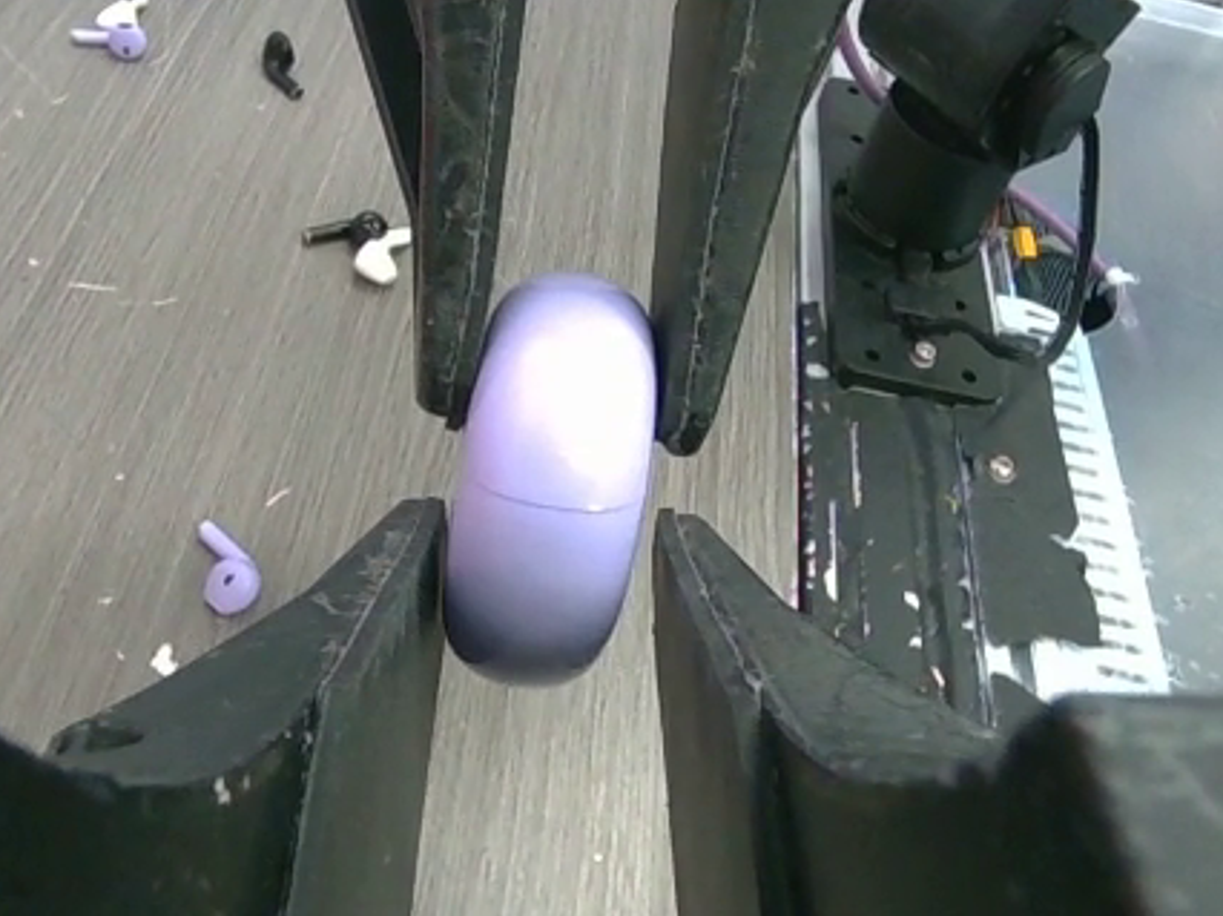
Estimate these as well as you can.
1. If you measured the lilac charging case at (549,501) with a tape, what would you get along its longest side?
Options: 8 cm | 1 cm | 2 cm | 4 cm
4 cm
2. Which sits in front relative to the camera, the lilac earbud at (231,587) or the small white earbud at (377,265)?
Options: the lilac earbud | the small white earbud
the lilac earbud
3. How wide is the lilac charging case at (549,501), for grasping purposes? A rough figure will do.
2 cm.
